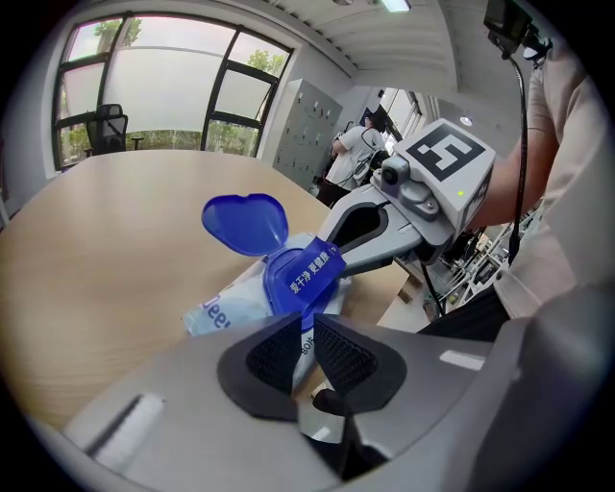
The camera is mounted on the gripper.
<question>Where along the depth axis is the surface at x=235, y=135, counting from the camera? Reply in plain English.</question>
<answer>It's roughly 2.09 m from the lens.</answer>
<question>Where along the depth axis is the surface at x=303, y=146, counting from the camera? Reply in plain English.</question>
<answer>It's roughly 2.17 m from the lens.</answer>
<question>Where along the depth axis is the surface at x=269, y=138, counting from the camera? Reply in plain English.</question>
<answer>It's roughly 2.06 m from the lens.</answer>
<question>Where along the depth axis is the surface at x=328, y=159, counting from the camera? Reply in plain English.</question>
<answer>It's roughly 3.00 m from the lens.</answer>
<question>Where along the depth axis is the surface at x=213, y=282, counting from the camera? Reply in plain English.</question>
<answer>It's roughly 0.16 m from the lens.</answer>
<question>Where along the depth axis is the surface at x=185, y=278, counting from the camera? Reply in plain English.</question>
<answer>It's roughly 0.15 m from the lens.</answer>
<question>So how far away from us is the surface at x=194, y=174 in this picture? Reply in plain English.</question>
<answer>0.37 m.</answer>
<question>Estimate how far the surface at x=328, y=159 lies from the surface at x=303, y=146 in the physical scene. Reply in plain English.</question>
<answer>approx 1.03 m</answer>
